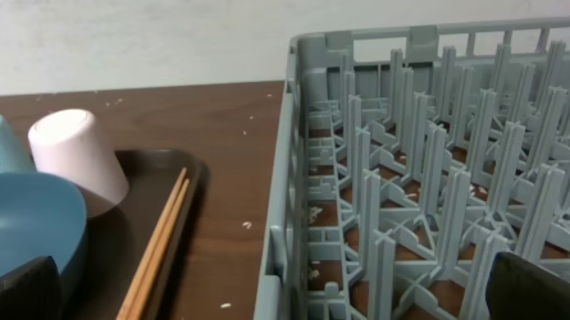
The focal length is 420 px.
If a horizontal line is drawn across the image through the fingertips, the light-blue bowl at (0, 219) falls above it.
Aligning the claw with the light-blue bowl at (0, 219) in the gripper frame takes 243 mm to the left and 143 mm down.
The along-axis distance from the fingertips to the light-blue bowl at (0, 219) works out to 225 mm.
